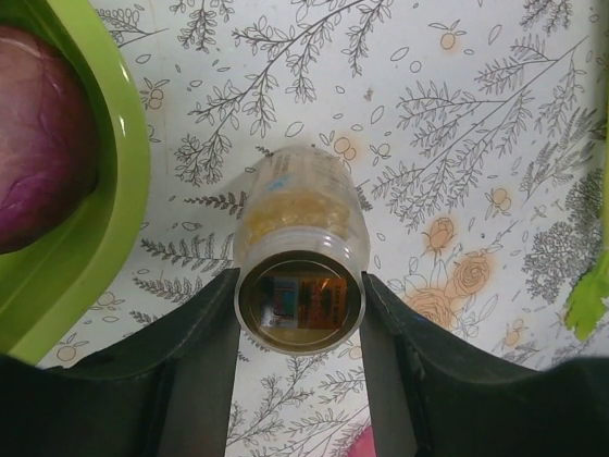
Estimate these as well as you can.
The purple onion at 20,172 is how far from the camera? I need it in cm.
11.8
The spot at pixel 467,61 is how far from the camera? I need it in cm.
22.8
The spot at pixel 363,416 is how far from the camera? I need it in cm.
27.5
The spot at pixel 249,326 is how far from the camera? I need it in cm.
12.8
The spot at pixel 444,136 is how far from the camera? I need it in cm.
23.6
